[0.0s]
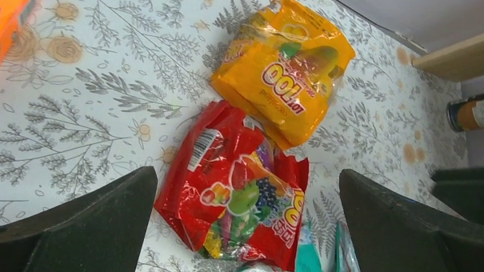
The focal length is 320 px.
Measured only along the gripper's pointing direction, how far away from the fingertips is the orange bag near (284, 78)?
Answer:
0.196m
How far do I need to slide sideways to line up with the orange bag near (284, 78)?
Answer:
Right: 0.039m
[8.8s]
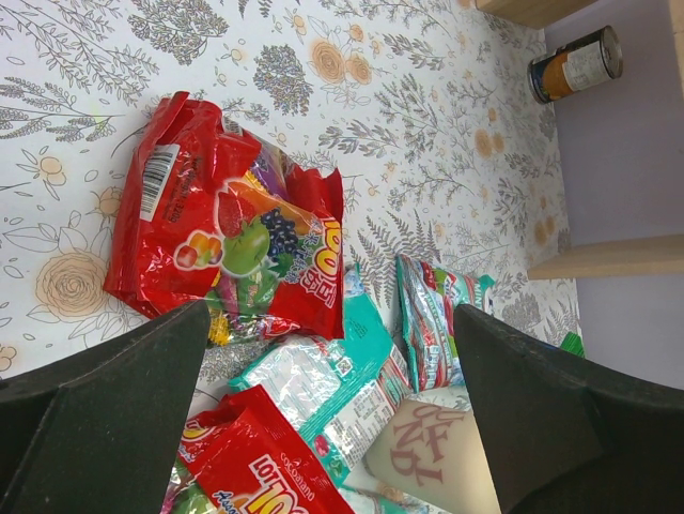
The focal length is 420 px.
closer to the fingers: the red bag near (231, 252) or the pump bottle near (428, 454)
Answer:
The red bag
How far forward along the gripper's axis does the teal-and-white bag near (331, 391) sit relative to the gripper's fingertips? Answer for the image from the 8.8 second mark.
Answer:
0.049m
